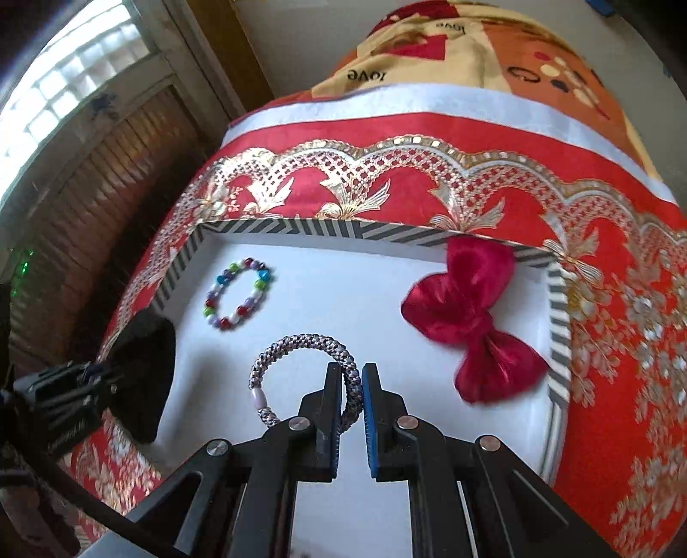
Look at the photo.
What distance is the red bow @ (468, 318) from the camera at? Answer in inches.
5.8 inches
What distance is point (531, 384) from the camera at? Answer in inches.
4.9 inches
What distance is point (445, 171) from the camera at? Answer in inches.
8.2 inches
What distance is point (449, 105) from the camera at? Answer in inches.
8.1 inches
What distance is point (362, 386) from the camera at? Answer in inches.
4.4 inches
